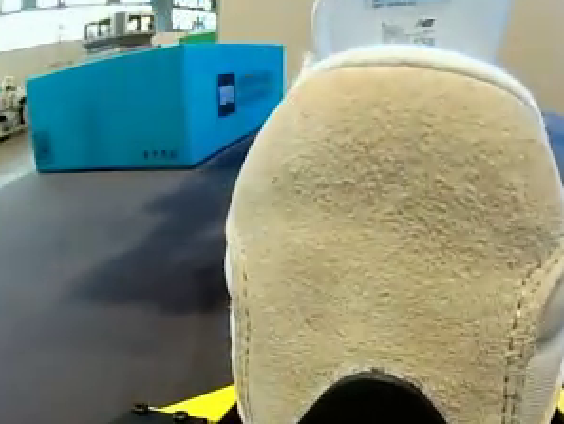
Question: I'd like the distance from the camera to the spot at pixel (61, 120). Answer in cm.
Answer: Approx. 49.0 cm.

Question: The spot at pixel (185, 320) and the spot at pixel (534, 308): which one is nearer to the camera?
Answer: The spot at pixel (534, 308).

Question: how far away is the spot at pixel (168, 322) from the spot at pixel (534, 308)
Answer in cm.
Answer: Approx. 17.7 cm.

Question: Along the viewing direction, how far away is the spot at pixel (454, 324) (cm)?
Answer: Approx. 6.3 cm.

